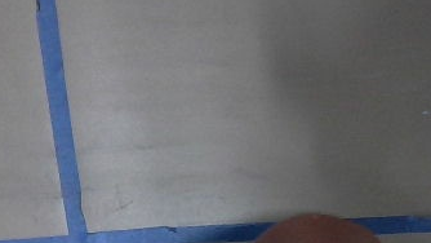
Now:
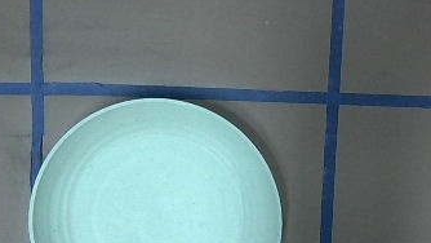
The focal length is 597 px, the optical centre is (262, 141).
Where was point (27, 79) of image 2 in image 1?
[63, 231]
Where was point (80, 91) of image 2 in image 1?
[143, 240]
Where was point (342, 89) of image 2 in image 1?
out of view
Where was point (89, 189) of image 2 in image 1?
out of view
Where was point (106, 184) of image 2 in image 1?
out of view
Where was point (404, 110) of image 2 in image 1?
out of view
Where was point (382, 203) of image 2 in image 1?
out of view
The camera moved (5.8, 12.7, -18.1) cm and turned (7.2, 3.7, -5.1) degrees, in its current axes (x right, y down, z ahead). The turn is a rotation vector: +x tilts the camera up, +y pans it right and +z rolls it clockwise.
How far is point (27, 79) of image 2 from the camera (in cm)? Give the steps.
In image 1: (63, 231)
Lens distortion: small
Without the rotation = (63, 231) rotated by (-7.2, -3.7, 5.1) degrees = (2, 292)
Parallax in y = 292 - 79 = 213 px
Pixels from centre = 292 - 141 = 151 px
Depth = (focal length · move down - pixels from centre · move ahead) / parallax = (597 · 12.7 - 151 · (-18.1)) / 213 = (7581.9 - (-2733.1)) / 213 = 10315 / 213 = 48.4 cm
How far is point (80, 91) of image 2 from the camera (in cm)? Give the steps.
In image 1: (143, 240)
Lens distortion: small
Without the rotation = (143, 240) rotated by (-7.2, -3.7, 5.1) degrees = (86, 308)
Parallax in y = 308 - 91 = 217 px
Pixels from centre = 308 - 141 = 167 px
Depth = (focal length · move down - pixels from centre · move ahead) / parallax = (597 · 12.7 - 167 · (-18.1)) / 217 = (7581.9 - (-3022.7)) / 217 = 10604.6 / 217 = 48.9 cm
